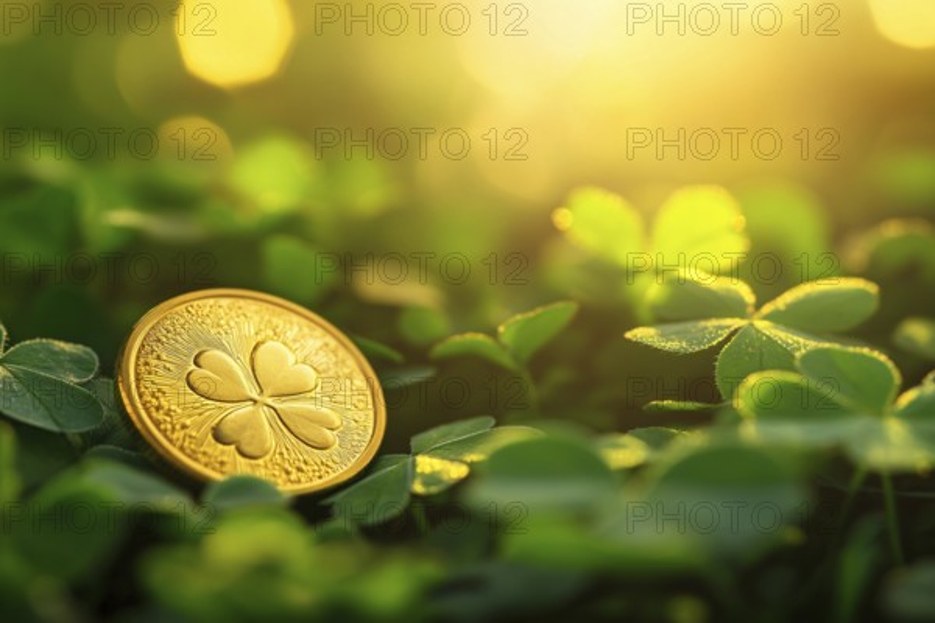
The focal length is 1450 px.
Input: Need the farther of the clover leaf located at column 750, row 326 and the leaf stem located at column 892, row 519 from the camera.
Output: The clover leaf
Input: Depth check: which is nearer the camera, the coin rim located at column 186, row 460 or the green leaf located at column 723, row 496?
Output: The green leaf
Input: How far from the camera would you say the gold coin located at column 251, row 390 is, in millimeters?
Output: 169 millimeters
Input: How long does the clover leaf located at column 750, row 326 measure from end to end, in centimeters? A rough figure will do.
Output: 3 centimeters
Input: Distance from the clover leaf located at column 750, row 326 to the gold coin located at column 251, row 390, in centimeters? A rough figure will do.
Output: 6 centimeters
